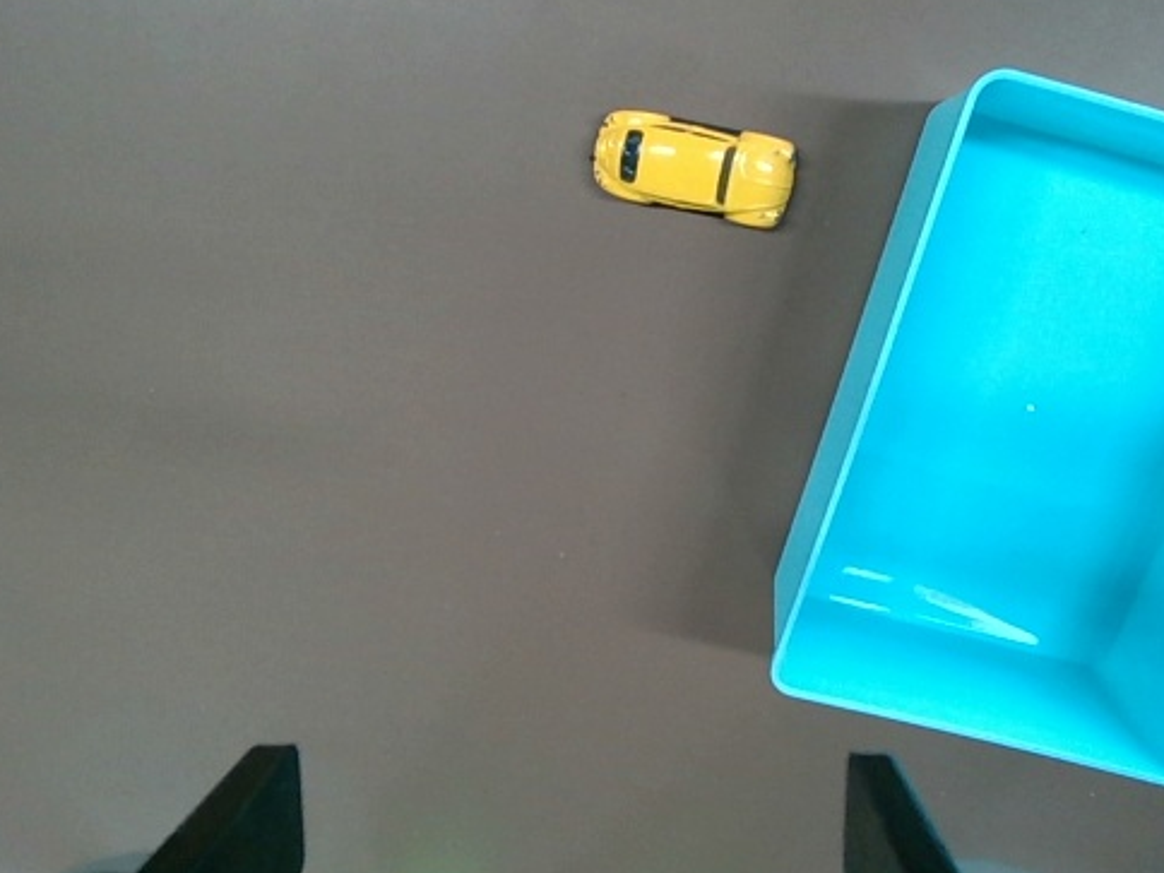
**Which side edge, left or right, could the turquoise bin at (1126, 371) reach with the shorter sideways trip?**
Right

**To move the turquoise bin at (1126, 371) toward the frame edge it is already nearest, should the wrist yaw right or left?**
Left

